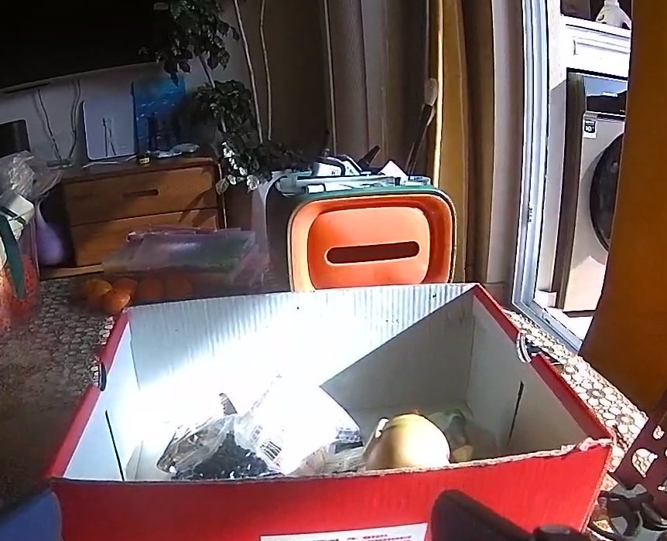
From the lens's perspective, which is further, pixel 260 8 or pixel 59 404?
pixel 260 8

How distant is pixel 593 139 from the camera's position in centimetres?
172.0

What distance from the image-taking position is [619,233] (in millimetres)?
702

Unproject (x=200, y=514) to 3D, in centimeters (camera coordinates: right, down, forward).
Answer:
(-5.8, 10.8, 23.6)

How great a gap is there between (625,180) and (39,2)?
1.960 meters

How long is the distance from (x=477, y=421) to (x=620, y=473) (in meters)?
0.137

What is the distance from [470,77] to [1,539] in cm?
182.6

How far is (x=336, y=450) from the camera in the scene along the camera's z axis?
35.9cm

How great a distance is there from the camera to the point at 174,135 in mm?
2086

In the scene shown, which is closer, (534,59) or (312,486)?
(312,486)

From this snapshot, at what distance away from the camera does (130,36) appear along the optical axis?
1.869 meters

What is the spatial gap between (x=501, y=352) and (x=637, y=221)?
40.7 centimetres

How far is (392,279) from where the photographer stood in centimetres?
63.0

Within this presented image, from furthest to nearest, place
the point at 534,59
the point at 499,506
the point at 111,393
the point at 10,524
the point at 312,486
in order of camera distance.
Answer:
the point at 534,59 > the point at 111,393 > the point at 499,506 > the point at 312,486 > the point at 10,524

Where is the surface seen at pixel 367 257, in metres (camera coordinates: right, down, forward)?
(0.036, -0.014, 0.615)

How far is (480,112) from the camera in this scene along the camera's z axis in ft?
5.664

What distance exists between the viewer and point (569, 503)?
0.266 metres

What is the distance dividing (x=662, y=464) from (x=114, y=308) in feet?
1.986

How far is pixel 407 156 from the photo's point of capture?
6.126ft

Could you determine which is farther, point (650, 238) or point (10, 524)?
point (650, 238)

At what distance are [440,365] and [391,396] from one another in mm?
49

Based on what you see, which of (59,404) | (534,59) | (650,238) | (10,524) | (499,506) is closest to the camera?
(10,524)

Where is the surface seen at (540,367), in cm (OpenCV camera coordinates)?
(12.8, 5.5, 33.5)
